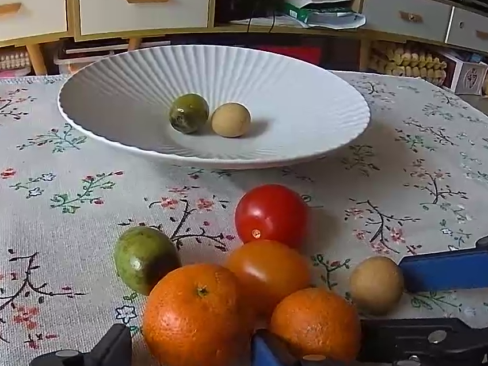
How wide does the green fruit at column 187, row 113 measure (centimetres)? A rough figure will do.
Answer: 3 centimetres
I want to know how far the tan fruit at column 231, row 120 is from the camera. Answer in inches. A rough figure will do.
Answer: 11 inches
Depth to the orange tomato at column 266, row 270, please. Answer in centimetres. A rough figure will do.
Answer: 17 centimetres
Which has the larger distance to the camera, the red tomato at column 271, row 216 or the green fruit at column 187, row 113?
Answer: the green fruit
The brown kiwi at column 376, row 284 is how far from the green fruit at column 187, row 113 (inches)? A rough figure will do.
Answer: 7 inches
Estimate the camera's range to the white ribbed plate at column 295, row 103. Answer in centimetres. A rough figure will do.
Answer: 31 centimetres
